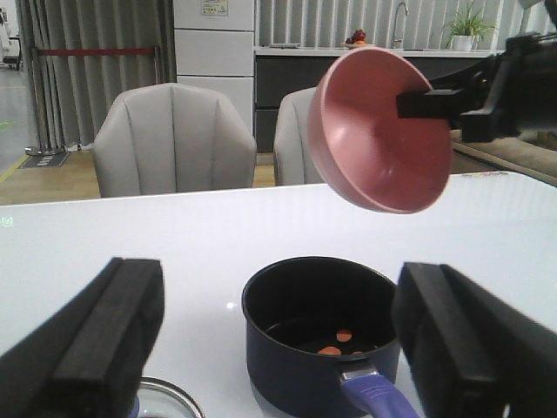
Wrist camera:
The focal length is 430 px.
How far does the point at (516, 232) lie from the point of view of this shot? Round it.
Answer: 32 in
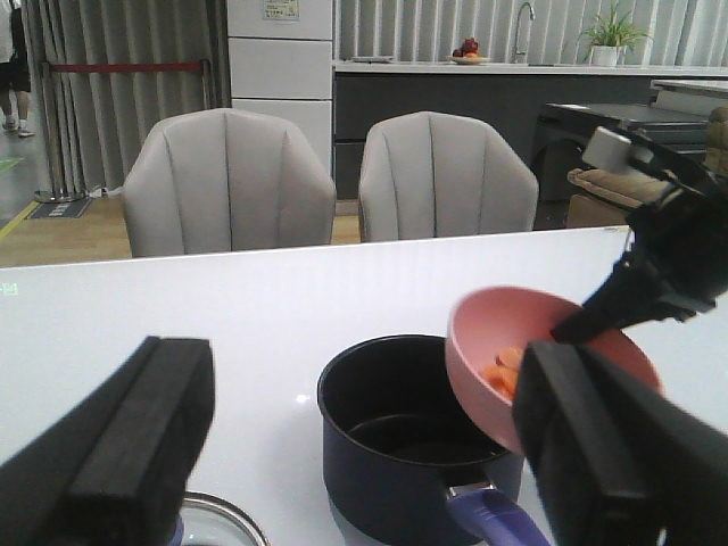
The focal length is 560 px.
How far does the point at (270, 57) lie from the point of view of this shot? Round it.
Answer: 114 in
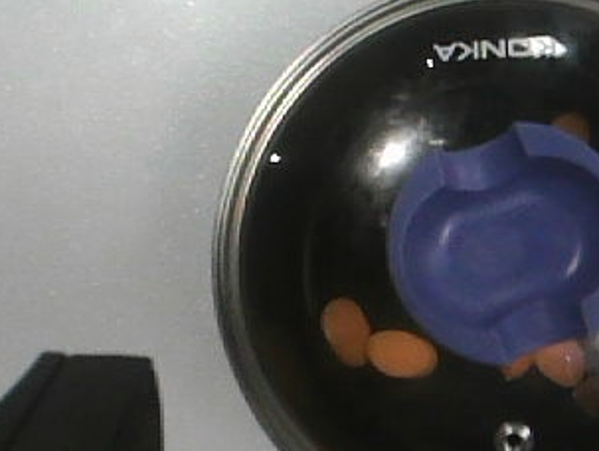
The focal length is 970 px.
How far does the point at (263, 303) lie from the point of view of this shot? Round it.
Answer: 11 in
